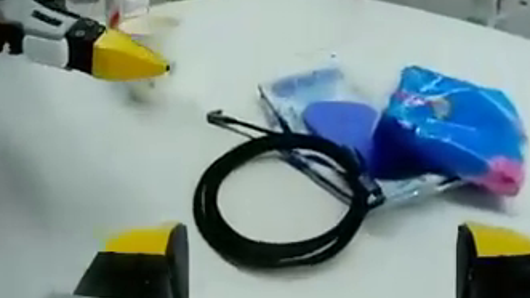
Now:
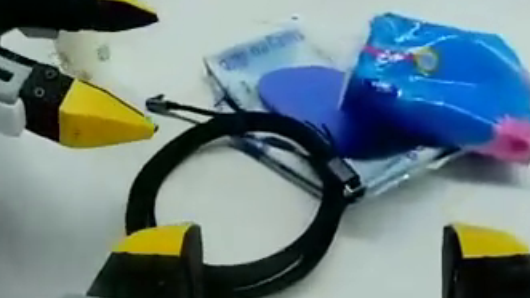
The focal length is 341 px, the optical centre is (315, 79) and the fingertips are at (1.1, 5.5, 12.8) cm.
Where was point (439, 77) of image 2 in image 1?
[450, 121]
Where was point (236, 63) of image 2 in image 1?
[285, 92]
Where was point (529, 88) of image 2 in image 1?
[520, 135]
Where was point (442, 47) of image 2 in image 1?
[455, 97]
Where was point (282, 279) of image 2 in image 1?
[313, 258]
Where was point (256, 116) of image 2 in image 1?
[301, 137]
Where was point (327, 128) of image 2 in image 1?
[359, 152]
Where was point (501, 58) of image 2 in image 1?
[501, 109]
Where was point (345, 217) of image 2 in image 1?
[367, 218]
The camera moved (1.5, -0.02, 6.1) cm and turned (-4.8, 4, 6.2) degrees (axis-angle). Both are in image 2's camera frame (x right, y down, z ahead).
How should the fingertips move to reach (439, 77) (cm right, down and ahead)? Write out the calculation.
Same point in image 1: (450, 121)
Lens distortion: too large to triangulate
Depth by eye ≈ 24.3 cm
Right of the camera ≈ 9.2 cm
Down from the camera ≈ -0.1 cm
Offset = (right, down, depth) - fingertips = (9.2, -0.1, 24.3) - (1.1, 5.5, 12.8) = (8.1, -5.6, 11.5) cm
Would the fingertips close on that exact spot? no
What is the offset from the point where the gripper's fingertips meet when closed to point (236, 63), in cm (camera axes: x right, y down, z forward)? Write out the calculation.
Same point in image 1: (285, 92)
Lens distortion: small
With the camera's turn undone = (285, 92) rotated by (4.8, -4, -6.2) degrees = (261, 68)
Shift in x = 261 - 236 = 25 px
Pixels from centre = 261 - 315 = -54 px
Depth = (focal length * move right - pixels from centre * move ahead) / shift = (341 * 1.5 - (-54) * 6.1) / 25 = (511.5 - (-329.4)) / 25 = 840.9 / 25 = 33.6 cm
Right of the camera ≈ -8.0 cm
Down from the camera ≈ -1.6 cm
Offset = (right, down, depth) - fingertips = (-8.0, -1.6, 33.6) - (1.1, 5.5, 12.8) = (-9.1, -7.1, 20.8) cm
Would the fingertips close on that exact spot? no
